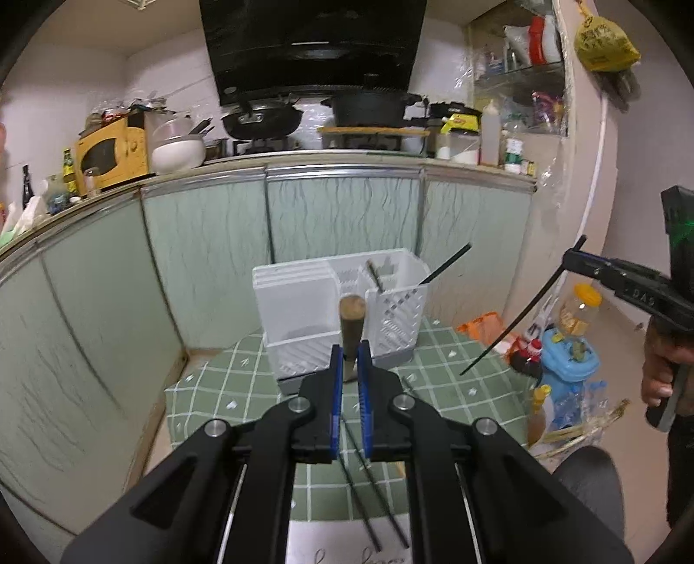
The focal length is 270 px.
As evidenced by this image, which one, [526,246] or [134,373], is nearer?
[134,373]

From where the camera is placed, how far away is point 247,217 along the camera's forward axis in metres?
0.73

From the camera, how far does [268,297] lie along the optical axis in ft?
1.07

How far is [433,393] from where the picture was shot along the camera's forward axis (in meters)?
0.39

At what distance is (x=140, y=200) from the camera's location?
0.65 metres

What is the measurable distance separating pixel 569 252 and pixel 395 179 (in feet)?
1.98

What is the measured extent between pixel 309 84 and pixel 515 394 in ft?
4.39

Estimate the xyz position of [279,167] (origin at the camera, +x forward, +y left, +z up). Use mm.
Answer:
(676, 188, 338)

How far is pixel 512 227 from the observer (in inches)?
31.33

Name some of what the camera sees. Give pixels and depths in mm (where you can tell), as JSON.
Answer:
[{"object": "brown wooden chopstick", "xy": [352, 321]}, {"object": "white utensil holder", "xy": [304, 313], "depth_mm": 350}, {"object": "green checked table", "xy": [217, 386], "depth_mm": 386}]

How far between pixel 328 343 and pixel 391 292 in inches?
4.41

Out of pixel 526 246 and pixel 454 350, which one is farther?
pixel 526 246

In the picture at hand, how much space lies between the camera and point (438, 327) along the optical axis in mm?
548

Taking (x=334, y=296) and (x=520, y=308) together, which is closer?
(x=334, y=296)

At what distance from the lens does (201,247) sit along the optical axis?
76.4cm

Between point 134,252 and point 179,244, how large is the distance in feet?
0.54

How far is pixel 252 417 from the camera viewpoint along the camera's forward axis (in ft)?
1.13

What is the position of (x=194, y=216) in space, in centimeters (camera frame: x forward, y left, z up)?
(71.2, 47.4, 22.4)
